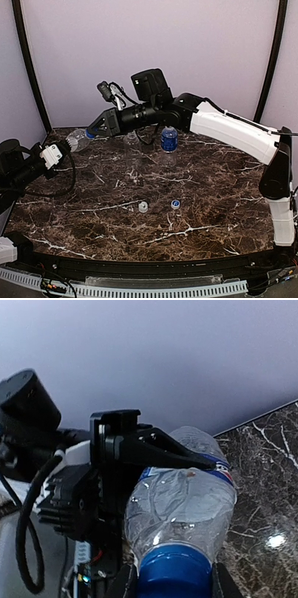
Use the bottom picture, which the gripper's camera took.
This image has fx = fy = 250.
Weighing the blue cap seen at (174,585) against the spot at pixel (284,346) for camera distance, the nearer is the blue cap seen at (174,585).
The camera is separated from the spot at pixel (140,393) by 540 mm.
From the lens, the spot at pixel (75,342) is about 454 mm away.
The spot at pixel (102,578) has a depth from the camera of 459 mm.
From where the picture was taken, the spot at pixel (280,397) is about 567 mm away.
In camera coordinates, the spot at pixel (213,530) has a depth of 122 mm.
